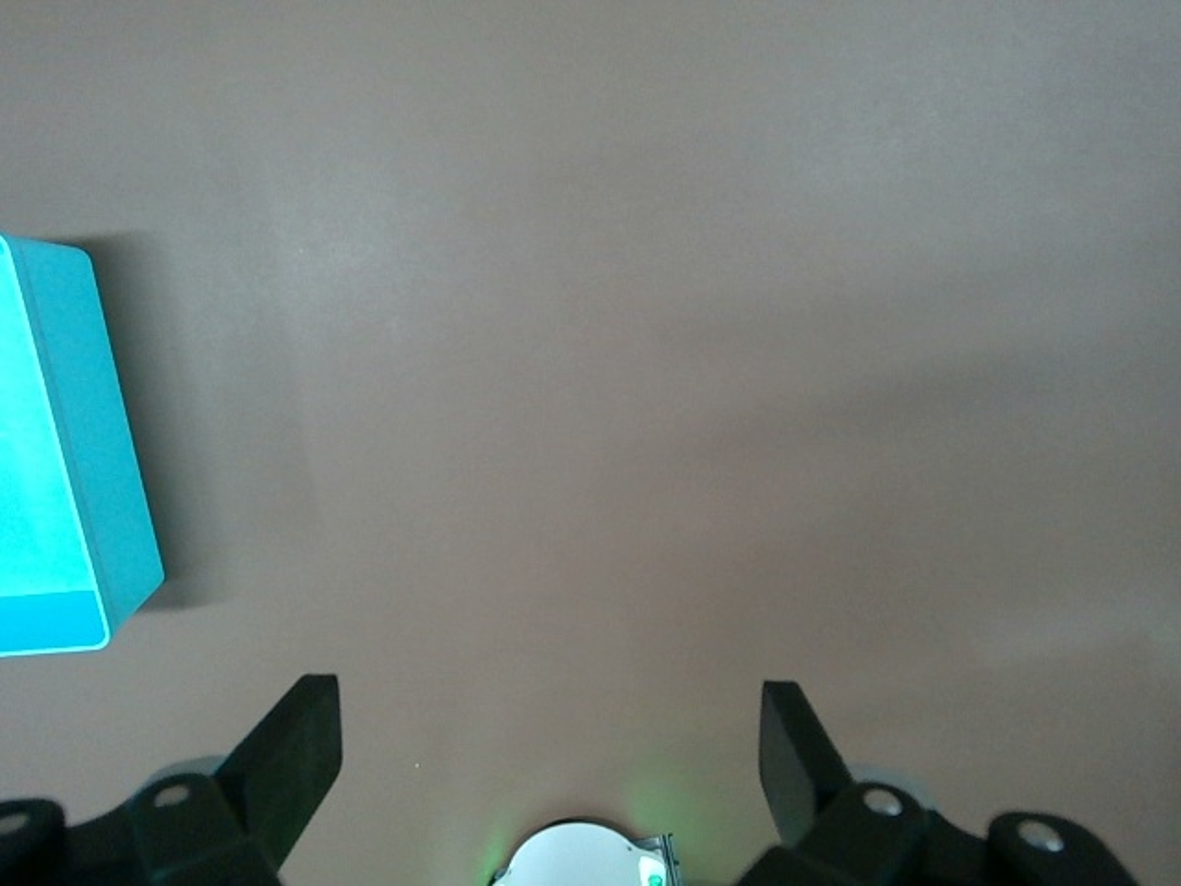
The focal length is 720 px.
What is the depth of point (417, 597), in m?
0.67
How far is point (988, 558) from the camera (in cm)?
68.4
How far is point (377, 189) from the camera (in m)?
0.58
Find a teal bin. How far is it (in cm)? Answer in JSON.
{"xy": [93, 571], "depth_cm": 55.4}
